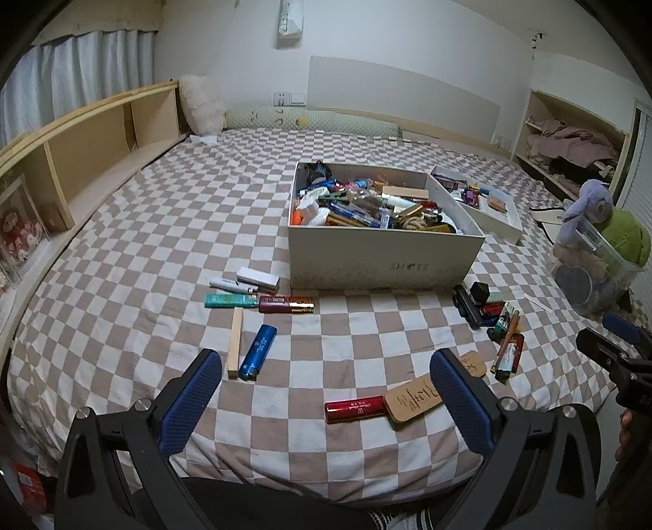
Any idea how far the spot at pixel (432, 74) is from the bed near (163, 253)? ~137.5 cm
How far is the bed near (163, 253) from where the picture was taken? ~38.7 cm
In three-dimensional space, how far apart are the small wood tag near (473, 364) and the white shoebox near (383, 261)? ~19.9 cm
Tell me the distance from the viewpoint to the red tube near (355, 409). ~24.3 cm
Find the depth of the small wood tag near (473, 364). ~28.6 cm
